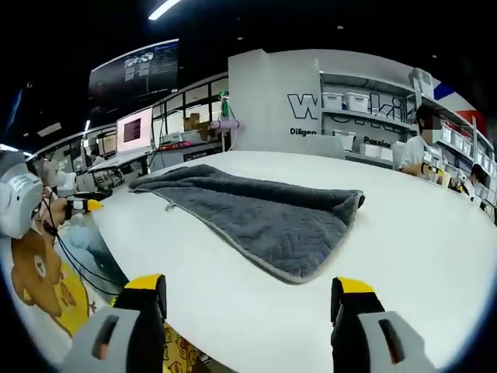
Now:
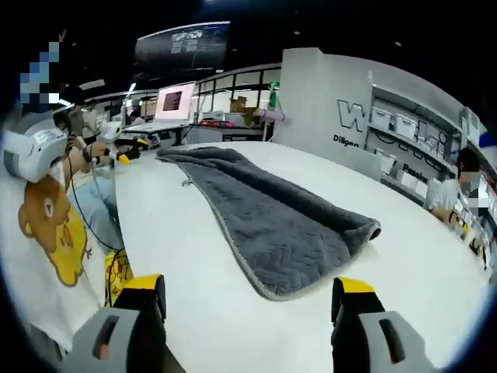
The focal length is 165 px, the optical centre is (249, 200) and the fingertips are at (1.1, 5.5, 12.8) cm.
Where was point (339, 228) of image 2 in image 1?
[328, 207]
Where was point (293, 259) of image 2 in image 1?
[300, 244]
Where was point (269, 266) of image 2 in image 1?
[284, 256]
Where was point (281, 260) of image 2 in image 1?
[291, 247]
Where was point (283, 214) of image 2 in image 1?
[274, 210]
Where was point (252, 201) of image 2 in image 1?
[241, 207]
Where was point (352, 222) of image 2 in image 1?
[338, 198]
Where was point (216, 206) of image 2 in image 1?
[208, 220]
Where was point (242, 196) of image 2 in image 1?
[230, 204]
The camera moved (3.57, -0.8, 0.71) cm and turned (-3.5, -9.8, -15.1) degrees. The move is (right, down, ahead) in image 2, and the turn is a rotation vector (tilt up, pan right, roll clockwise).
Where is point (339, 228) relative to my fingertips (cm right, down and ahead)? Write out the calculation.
Same point in image 1: (328, 207)
Lens distortion: too large to triangulate
Depth ≈ 28.0 cm
Right of the camera ≈ 17.3 cm
Down from the camera ≈ 5.4 cm
Offset = (right, down, depth) − fingertips = (17.3, 5.4, 28.0) − (1.1, 5.5, 12.8) = (16.2, -0.1, 15.2) cm
Is that point where the fingertips would close? no
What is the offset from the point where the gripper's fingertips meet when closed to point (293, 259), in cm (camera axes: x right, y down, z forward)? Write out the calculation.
Same point in image 1: (300, 244)
Lens distortion: small
With the camera's turn undone = (300, 244) rotated by (3.5, 9.8, 15.1) degrees = (318, 252)
Shift in x = 318 − 293 = 25 px
Pixels from centre = 318 − 249 = 69 px
Depth = (focal length × move right − pixels from centre × move ahead) ÷ shift = (165 × 3.57 − 69 × 0.71) ÷ 25 = (589.05 − 48.99) ÷ 25 = 540.06 ÷ 25 = 21.6 cm
Right of the camera ≈ 6.1 cm
Down from the camera ≈ 8.4 cm
Offset = (right, down, depth) − fingertips = (6.1, 8.4, 21.6) − (1.1, 5.5, 12.8) = (5.0, 2.9, 8.8) cm
Is that point where the fingertips would close? no
